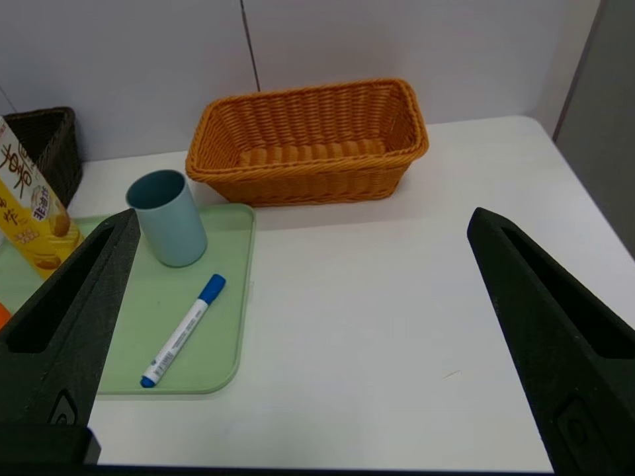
The physical length of the orange basket at (319,144) comes to roughly 28.5 cm.
The blue-grey cup at (148,190) lies at a distance from the light green tray at (163,288) of about 11.7 cm.
Relative to the camera, the light green tray at (163,288) sits at a depth of 50.9 cm.
